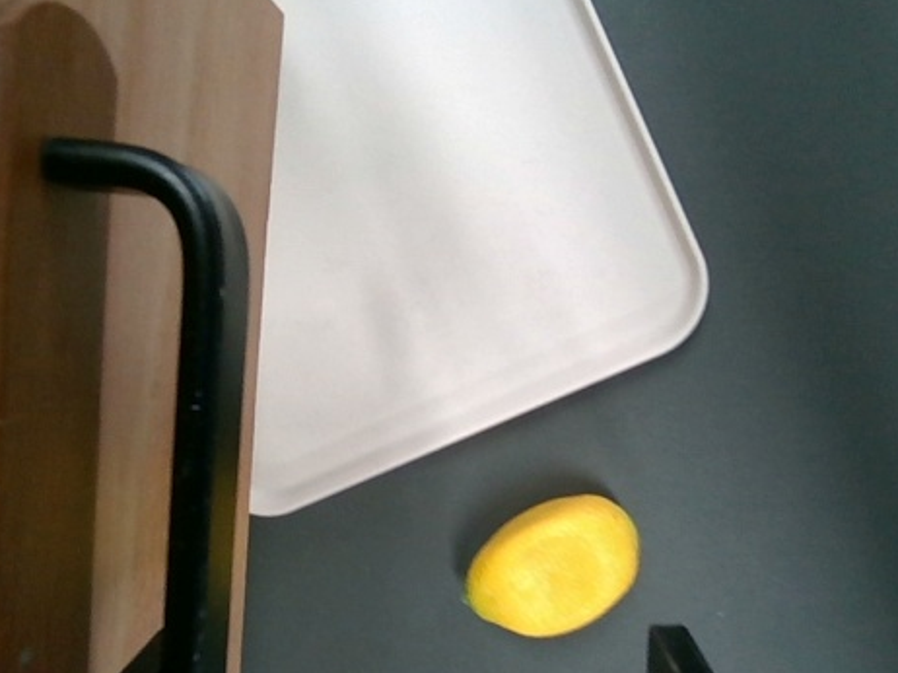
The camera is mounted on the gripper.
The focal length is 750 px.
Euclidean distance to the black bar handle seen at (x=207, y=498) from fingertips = 5.9 centimeters
